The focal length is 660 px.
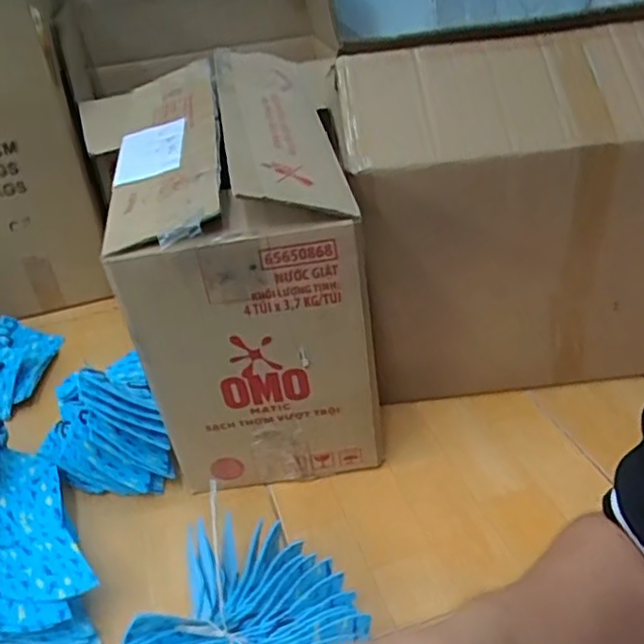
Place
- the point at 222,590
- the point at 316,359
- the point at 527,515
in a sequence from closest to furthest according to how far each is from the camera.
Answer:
the point at 222,590
the point at 316,359
the point at 527,515

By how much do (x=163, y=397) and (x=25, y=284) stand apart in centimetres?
65.8

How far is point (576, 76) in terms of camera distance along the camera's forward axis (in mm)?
808

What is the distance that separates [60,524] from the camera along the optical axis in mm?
767

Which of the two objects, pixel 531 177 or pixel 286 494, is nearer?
pixel 531 177

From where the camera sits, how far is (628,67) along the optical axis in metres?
0.79

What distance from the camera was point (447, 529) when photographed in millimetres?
792

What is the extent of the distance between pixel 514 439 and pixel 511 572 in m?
0.21

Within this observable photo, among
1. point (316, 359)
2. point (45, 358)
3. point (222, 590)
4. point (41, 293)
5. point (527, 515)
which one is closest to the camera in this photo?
point (222, 590)

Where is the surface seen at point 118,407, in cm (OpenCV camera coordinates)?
(-25.4, 10.6, 82.3)

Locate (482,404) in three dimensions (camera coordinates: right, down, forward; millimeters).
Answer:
(230, 118, 947)

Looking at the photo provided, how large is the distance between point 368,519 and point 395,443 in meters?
0.11

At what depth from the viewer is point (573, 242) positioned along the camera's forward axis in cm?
81.0

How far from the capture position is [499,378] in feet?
2.98

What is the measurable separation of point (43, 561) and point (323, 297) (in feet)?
1.36

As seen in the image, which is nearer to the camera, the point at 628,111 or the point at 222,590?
the point at 222,590

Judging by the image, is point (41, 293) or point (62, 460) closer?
point (62, 460)

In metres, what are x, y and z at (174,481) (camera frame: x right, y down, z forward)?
(-0.192, 0.208, 0.862)

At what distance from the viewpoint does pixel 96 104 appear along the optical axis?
1.13 meters

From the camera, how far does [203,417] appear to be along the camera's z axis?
2.517 ft

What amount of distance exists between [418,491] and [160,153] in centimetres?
52.4

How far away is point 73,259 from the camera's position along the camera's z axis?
1194 millimetres

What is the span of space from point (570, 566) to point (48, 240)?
106.7 cm
